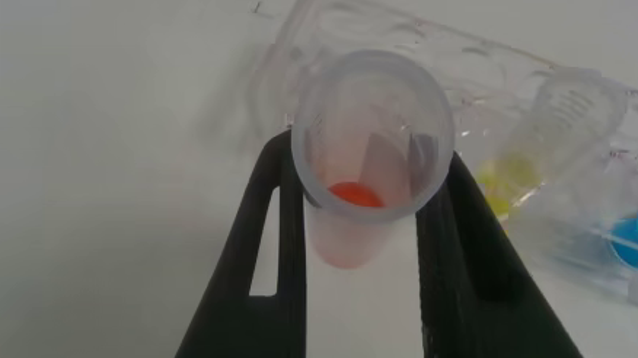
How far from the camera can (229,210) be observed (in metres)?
0.280

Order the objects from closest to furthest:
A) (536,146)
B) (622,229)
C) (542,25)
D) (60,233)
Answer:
1. (536,146)
2. (622,229)
3. (60,233)
4. (542,25)

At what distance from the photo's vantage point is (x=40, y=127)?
29.9 cm

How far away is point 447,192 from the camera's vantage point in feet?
0.339

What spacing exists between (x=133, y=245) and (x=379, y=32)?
0.214 meters

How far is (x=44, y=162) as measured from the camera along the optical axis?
290 mm

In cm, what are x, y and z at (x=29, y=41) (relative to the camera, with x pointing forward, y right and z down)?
(32.3, -20.0, -9.6)

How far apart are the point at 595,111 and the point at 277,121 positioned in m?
0.181

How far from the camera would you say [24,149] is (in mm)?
293

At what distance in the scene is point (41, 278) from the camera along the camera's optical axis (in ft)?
0.865

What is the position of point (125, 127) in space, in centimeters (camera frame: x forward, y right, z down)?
(30.0, -12.3, -3.3)

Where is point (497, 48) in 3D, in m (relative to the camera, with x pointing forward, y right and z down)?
(0.326, 0.124, -0.091)

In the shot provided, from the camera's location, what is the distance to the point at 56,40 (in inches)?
12.77

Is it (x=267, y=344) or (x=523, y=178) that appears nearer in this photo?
(x=267, y=344)

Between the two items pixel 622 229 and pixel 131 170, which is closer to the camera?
pixel 622 229

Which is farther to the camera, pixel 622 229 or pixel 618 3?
pixel 618 3

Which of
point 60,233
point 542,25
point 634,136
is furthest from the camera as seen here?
point 542,25

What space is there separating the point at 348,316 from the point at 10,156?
22.8 centimetres

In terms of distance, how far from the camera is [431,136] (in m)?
0.104

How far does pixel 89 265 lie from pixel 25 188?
0.066m

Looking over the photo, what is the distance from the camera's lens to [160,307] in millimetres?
259

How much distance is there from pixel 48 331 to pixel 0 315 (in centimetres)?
2.9
